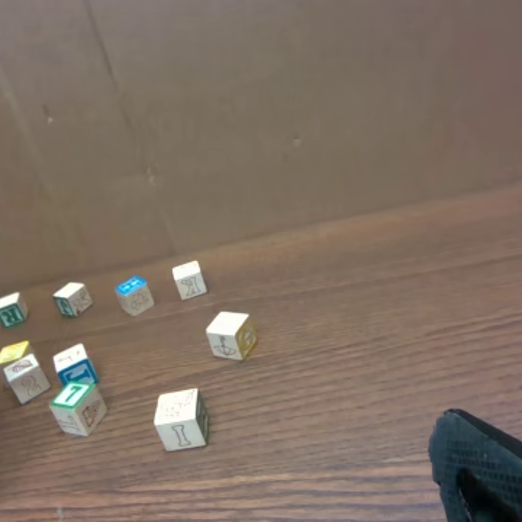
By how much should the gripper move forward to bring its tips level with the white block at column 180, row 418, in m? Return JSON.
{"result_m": 0.179}

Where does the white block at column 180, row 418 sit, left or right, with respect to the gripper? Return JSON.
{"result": "left"}

